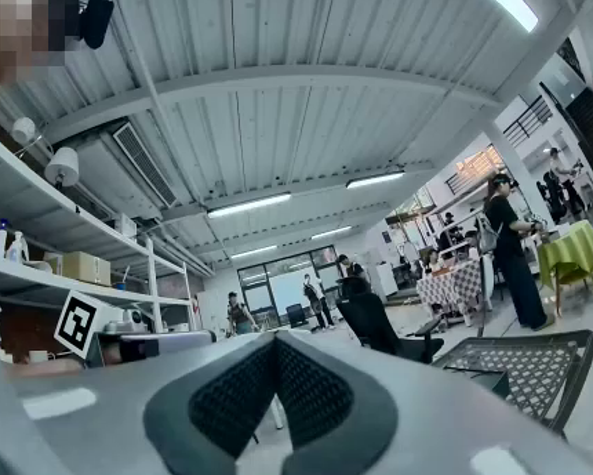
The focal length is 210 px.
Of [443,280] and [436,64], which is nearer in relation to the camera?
[436,64]

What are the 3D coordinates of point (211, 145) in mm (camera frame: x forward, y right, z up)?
(2042, -918, 1006)

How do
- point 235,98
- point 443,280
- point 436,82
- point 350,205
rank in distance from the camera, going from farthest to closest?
point 350,205 > point 443,280 > point 436,82 > point 235,98

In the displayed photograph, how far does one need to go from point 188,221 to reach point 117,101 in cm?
250.8

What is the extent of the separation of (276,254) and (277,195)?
2.425 m

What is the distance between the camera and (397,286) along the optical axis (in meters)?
5.188

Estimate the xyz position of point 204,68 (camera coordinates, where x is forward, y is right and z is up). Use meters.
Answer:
(1.241, -0.689, 1.313)

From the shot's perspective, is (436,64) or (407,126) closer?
(436,64)

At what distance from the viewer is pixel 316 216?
4.965m

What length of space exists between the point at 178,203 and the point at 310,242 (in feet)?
10.862

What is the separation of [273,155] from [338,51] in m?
1.423

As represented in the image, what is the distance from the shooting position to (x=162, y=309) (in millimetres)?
2312

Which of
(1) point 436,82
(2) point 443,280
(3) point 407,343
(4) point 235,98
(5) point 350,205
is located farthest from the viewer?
(5) point 350,205

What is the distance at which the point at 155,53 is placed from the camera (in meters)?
0.967

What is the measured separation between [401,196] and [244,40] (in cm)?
486.3

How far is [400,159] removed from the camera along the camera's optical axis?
348.4cm

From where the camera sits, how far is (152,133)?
1.581 metres

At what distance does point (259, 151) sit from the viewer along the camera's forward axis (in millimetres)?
2394

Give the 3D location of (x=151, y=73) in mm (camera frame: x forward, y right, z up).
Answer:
(1093, -1075, 1237)

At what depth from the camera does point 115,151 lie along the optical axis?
4.322ft

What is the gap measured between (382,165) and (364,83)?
7.443 ft

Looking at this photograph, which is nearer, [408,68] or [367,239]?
[408,68]

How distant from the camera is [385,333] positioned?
1.268 m
